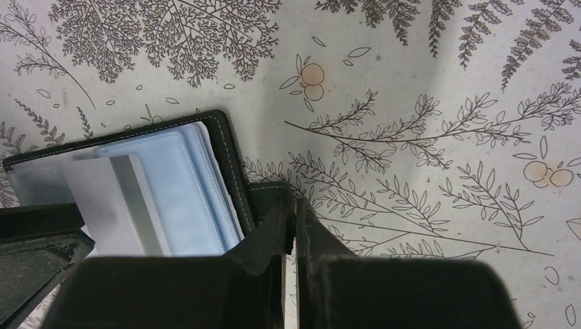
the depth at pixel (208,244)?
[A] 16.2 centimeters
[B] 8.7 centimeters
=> A
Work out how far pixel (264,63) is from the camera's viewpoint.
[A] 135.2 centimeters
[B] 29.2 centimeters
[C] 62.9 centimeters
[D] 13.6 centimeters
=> D
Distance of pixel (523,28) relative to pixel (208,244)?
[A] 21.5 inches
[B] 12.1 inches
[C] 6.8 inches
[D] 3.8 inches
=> C
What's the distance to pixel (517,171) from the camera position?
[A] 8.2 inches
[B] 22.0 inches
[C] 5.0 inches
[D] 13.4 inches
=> C
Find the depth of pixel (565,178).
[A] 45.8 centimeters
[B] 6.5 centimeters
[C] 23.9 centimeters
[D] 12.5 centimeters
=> D
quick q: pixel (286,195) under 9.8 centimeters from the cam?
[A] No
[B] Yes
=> A
